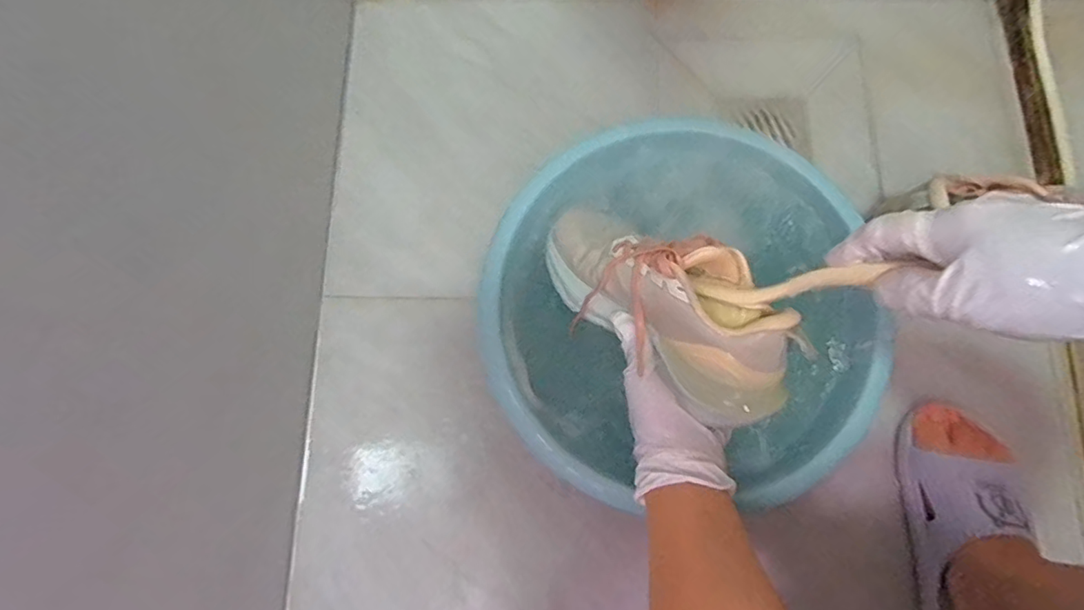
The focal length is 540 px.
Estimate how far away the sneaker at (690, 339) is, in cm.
43.6
